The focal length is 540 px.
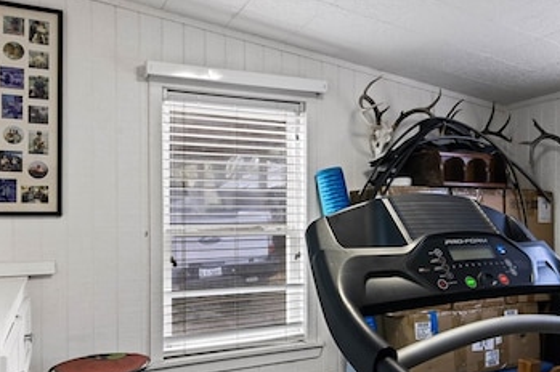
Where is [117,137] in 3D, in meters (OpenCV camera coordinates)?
(-0.81, -0.24, 2.82)

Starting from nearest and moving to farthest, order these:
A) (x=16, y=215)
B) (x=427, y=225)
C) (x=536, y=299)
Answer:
(x=427, y=225)
(x=16, y=215)
(x=536, y=299)

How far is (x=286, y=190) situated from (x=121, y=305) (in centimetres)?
110

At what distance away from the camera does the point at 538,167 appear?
3670 mm

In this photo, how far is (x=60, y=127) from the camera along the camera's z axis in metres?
2.71

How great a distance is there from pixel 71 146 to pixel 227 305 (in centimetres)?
114

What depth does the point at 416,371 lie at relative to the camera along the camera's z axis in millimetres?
2883

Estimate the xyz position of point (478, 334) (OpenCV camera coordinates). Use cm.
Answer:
(34, 25, 88)

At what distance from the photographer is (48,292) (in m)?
2.65

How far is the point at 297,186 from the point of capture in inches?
126

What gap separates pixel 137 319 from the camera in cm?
280

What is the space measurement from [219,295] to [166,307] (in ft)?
0.94

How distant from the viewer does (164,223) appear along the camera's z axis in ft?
9.44

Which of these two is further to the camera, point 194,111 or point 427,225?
point 194,111

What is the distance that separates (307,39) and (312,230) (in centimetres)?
216

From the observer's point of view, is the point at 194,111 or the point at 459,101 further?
the point at 459,101

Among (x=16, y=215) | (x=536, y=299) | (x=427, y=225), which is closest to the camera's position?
(x=427, y=225)

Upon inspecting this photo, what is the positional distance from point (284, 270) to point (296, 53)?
128cm

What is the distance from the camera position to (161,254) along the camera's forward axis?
9.38ft

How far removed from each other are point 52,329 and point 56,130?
0.96m

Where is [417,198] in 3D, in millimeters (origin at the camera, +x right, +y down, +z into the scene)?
(298, 26, 1136)

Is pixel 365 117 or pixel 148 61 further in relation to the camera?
pixel 365 117

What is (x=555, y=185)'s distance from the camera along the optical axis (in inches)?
139
